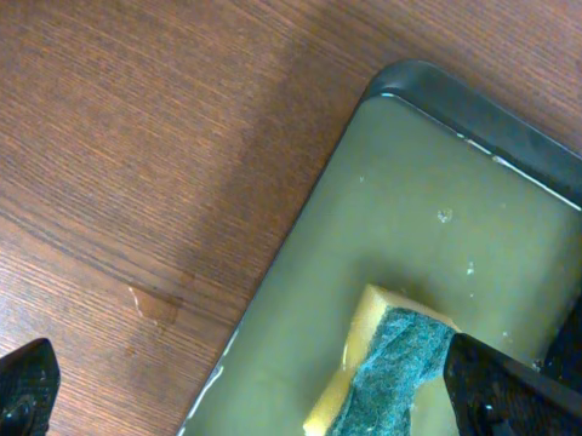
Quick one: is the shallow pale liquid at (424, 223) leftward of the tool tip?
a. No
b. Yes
a
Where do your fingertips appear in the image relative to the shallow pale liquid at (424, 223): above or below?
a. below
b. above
a
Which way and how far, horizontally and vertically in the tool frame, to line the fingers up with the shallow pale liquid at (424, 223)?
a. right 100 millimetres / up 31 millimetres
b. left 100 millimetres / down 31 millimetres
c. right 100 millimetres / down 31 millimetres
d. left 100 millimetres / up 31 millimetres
c
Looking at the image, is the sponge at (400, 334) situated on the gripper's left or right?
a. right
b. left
a
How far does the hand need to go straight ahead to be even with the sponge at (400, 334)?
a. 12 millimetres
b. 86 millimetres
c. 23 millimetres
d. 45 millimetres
b
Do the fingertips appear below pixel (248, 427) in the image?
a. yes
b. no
b
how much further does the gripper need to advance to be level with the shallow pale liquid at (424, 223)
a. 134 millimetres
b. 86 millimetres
a
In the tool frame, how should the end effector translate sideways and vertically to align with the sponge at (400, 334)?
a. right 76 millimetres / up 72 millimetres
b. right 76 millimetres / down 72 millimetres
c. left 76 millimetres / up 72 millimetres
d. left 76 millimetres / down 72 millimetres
b
